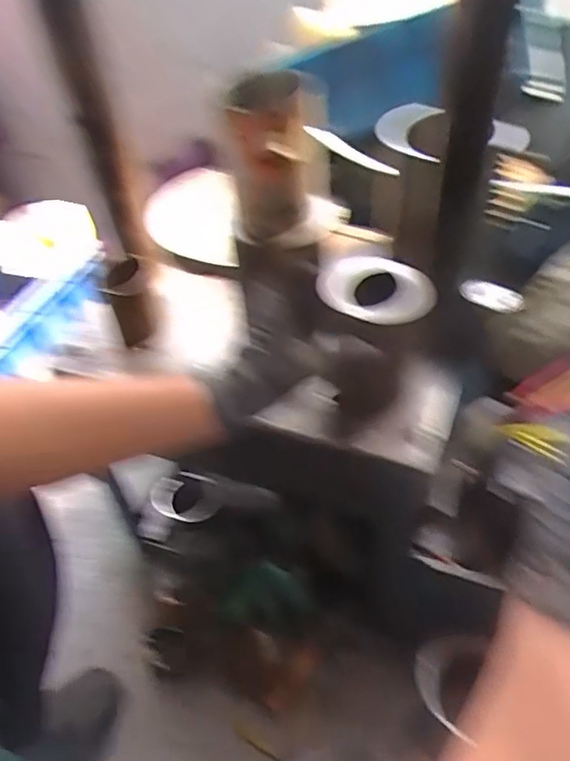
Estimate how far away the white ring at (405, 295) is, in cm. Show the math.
Endpoints: (316, 277), (436, 303)
Real span ≈ 11.6 cm
Span in the image = √((436 − 316)² + (303 − 277)²) = 123 px
Focal length ≈ 600 px
Distance from the camera = focal length × real span ÷ span in the image = 600 × 11.6 ÷ 123 = 56.6 cm
